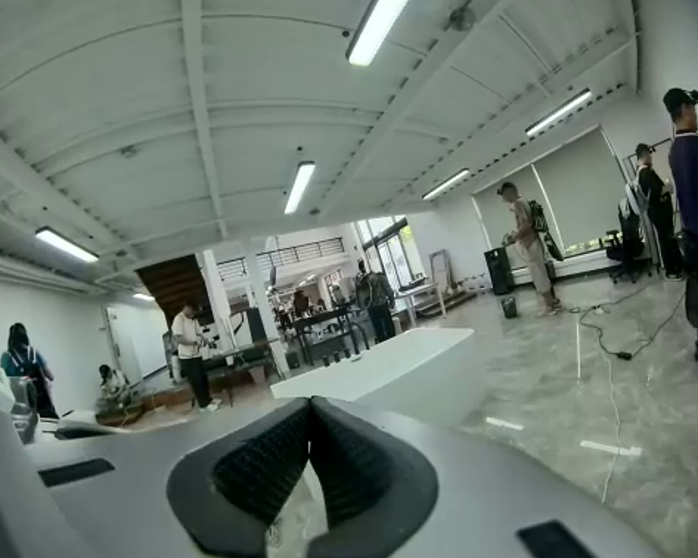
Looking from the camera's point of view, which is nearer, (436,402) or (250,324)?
(436,402)

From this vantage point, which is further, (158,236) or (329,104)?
(158,236)

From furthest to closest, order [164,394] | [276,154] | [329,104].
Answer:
[164,394] > [276,154] > [329,104]

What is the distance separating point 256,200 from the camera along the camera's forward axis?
3.150 m

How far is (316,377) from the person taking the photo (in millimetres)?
1538

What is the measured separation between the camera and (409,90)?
1846 mm

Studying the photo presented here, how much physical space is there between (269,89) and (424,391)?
2.551m

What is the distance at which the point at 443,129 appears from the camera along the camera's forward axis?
2.877 metres

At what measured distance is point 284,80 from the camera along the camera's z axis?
1.453m

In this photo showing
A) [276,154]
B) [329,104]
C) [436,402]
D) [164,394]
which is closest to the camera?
[436,402]

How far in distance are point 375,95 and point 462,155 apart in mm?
2576

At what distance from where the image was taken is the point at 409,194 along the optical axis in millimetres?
4788

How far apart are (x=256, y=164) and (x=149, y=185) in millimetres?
1284

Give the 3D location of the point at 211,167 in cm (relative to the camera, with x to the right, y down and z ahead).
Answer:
(-134.6, -115.6, 185.8)

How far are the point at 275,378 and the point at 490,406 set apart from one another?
3193mm

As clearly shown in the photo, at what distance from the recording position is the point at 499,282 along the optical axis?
15.957 feet

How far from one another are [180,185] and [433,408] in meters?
3.287

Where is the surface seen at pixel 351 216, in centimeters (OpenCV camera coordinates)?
(8.3, -136.2, 478.9)

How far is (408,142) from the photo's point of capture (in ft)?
9.917

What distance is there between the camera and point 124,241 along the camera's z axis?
2.357 meters

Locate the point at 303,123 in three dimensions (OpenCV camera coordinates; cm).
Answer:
(-42.6, -163.6, 203.6)

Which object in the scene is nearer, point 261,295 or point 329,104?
point 329,104

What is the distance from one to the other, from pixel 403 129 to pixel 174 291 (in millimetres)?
5050
